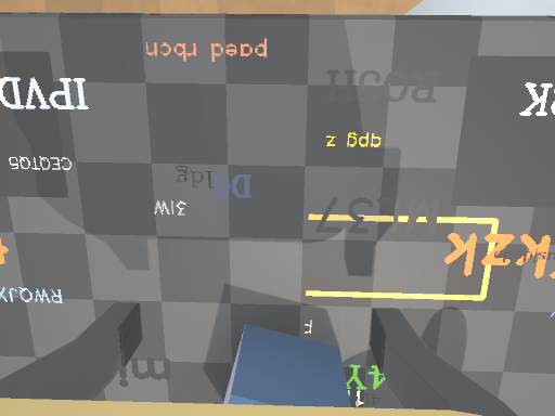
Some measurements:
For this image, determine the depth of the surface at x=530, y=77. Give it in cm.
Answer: 14.1 cm
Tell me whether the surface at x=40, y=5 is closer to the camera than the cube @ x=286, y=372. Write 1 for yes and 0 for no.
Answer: 0
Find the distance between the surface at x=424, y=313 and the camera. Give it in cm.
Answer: 16.7 cm
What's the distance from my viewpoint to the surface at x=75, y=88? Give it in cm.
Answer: 14.7 cm
